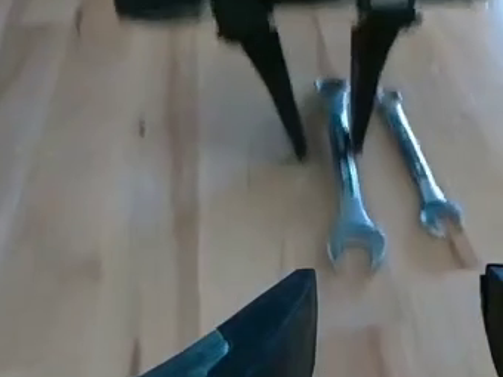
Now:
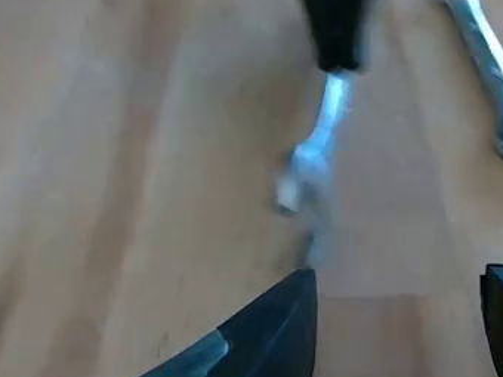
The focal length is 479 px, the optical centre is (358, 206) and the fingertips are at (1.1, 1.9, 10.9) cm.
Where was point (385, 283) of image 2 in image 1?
[358, 319]
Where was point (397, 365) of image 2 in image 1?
out of view
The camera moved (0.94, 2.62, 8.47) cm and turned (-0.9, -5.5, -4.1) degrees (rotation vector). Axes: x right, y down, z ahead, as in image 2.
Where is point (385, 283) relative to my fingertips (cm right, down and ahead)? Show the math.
Same point in image 1: (358, 319)
Lens distortion: small
Corrected for the turn = (358, 319) rotated by (0.9, 5.5, 4.1) degrees = (396, 313)
Disparity in y = 313 - 283 = 30 px
Pixels from centre = 313 - 206 = 107 px
Depth = (focal length * move down - pixels from centre * move ahead) / disparity = (479 * 2.62 - 107 * 8.47) / 30 = (1254.98 - 906.29) / 30 = 348.69 / 30 = 11.6 cm
Right of the camera = (x - centre x) * depth / focal length = (385 - 358) * 11.6 / 479 = 0.7 cm
Down from the camera = (y - centre y) * depth / focal length = (283 - 206) * 11.6 / 479 = 1.9 cm
Offset = (right, down, depth) - fingertips = (0.7, 1.9, 11.6) - (1.1, 1.9, 10.9) = (-0.4, 0.0, 0.7) cm
Between the fingers? maybe
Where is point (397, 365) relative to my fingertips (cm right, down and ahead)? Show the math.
Same point in image 1: out of view, so can't triangulate
Estimated depth: about 10.9 cm
Right of the camera = (x - centre x) * depth / focal length = (397 - 358) * 10.9 / 479 = 0.9 cm
Down from the camera = (y - centre y) * depth / focal length = (365 - 206) * 10.9 / 479 = 3.6 cm
Offset = (right, down, depth) - fingertips = (0.9, 3.6, 10.9) - (1.1, 1.9, 10.9) = (-0.2, 1.7, 0.0) cm
Between the fingers? maybe
